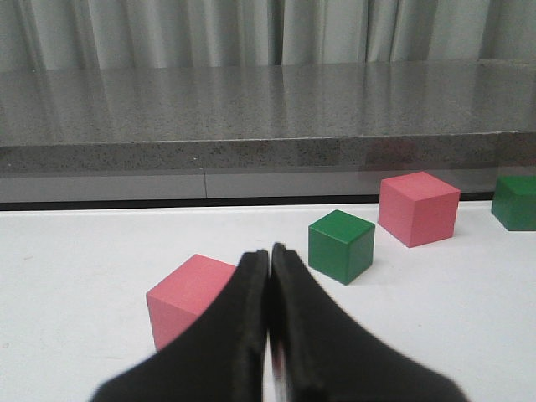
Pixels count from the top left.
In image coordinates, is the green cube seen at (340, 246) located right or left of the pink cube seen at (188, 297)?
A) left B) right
B
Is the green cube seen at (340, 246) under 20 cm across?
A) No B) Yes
B
